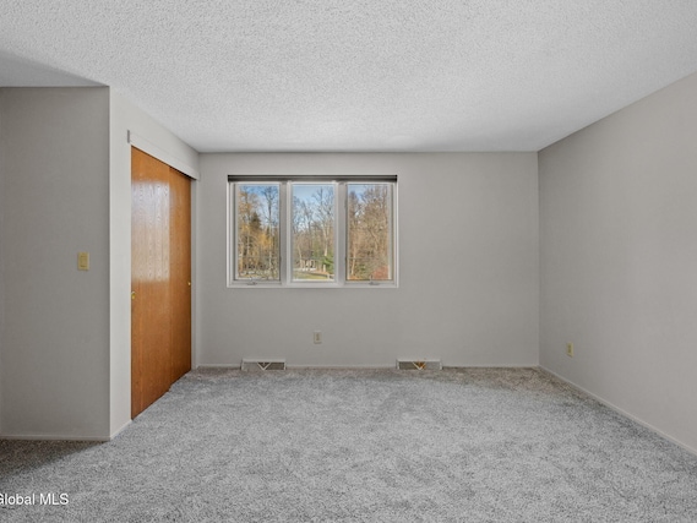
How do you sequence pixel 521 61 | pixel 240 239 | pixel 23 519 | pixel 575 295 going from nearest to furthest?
pixel 23 519 → pixel 521 61 → pixel 575 295 → pixel 240 239

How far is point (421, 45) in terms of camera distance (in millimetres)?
2276

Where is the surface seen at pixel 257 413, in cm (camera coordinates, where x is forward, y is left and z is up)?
(328, 72, -121)

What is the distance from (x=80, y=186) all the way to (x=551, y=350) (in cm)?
457

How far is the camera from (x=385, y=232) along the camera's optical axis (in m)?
4.85

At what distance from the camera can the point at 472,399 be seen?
3.64 meters

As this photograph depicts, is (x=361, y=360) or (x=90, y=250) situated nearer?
(x=90, y=250)

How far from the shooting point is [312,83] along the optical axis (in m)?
2.76

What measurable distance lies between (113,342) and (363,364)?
2.65m

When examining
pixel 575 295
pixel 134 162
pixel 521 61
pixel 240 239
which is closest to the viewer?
pixel 521 61

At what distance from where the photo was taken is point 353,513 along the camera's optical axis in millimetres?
2001

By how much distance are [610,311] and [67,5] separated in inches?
164

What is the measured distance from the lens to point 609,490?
224 cm

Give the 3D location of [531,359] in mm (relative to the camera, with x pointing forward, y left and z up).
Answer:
(4735, -2048, -1102)

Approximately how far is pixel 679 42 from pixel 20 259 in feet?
13.8

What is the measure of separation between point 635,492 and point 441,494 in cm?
102

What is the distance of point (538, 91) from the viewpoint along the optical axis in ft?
9.70

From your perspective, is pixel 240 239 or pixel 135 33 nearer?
pixel 135 33

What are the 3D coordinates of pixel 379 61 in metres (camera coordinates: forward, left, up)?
(2.45, -0.18, 1.18)

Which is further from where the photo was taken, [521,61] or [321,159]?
[321,159]

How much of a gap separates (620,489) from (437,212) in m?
3.06

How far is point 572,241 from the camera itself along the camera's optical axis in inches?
161

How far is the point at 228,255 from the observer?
15.4ft
